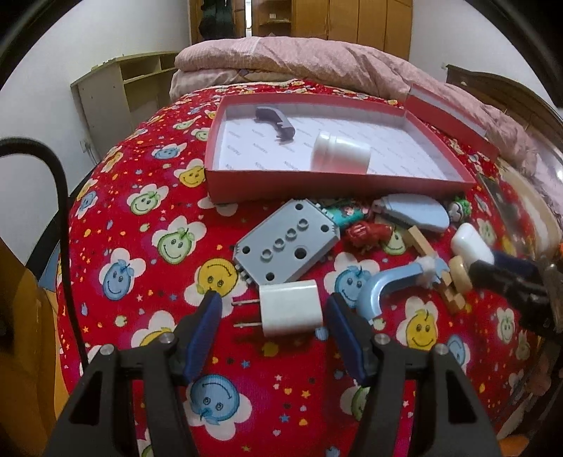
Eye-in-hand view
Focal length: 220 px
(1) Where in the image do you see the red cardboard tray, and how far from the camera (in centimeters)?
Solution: (x=338, y=185), 15 centimetres
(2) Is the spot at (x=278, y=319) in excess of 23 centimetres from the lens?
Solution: nope
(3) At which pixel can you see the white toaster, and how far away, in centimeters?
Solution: I'd need a view that shows the white toaster, and this one doesn't.
